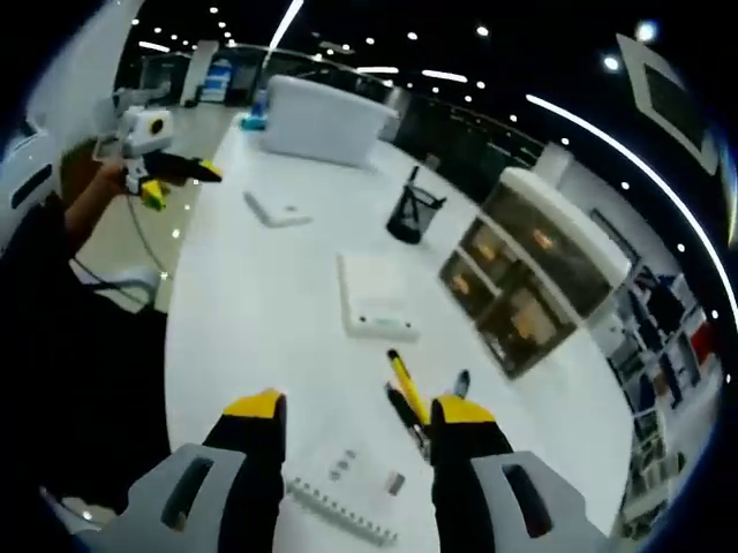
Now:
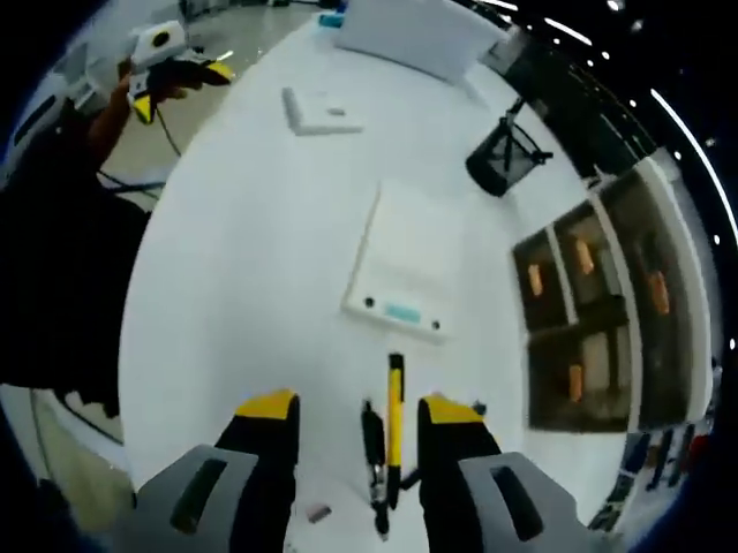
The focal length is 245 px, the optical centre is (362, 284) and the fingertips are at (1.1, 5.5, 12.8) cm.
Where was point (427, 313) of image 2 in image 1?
[400, 319]
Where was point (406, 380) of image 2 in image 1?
[405, 365]
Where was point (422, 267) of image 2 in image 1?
[385, 294]
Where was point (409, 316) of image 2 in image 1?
[390, 323]
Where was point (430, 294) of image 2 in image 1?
[398, 308]
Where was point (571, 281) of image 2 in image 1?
[484, 270]
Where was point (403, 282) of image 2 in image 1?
[379, 304]
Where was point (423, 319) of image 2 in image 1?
[400, 323]
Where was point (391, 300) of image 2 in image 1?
[375, 316]
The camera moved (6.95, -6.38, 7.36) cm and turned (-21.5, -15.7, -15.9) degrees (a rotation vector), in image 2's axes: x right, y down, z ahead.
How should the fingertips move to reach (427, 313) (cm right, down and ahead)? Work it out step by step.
In image 1: (400, 319)
Lens distortion: small
With the camera's turn undone = (400, 319) rotated by (21.5, 15.7, 15.9) degrees = (475, 246)
Disparity in y = 246 - 313 = -67 px
Pixels from centre = 246 - 284 = -38 px
Depth = (focal length · move down - pixels from centre · move ahead) / disparity = (245 · (-6.38) - (-38) · 7.36) / (-67) = (-1563.1 - (-279.68)) / (-67) = -1283.42 / (-67) = 19.2 cm
Right of the camera = (x - centre x) · depth / focal length = (427 - 362) · 19.2 / 245 = 5.1 cm
Down from the camera = (y - centre y) · depth / focal length = (313 - 284) · 19.2 / 245 = 2.3 cm
From the fingertips = (right, down, depth) - fingertips = (5.1, 2.3, 19.2) - (1.1, 5.5, 12.8) = (4.0, -3.2, 6.4) cm
Would closing now pinch that exact spot? no
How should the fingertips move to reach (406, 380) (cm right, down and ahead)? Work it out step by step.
In image 1: (405, 365)
Lens distortion: small
With the camera's turn undone = (405, 365) rotated by (21.5, 15.7, 15.9) degrees = (462, 292)
Disparity in y = 292 - 380 = -88 px
Pixels from centre = 292 - 284 = 8 px
Depth = (focal length · move down - pixels from centre · move ahead) / disparity = (245 · (-6.38) - 8 · 7.36) / (-88) = (-1563.1 - 58.88) / (-88) = -1621.98 / (-88) = 18.4 cm
Right of the camera ≈ 3.5 cm
Down from the camera ≈ 7.7 cm
From the fingertips = (right, down, depth) - fingertips = (3.5, 7.7, 18.4) - (1.1, 5.5, 12.8) = (2.4, 2.2, 5.6) cm
Would closing now pinch that exact spot? no
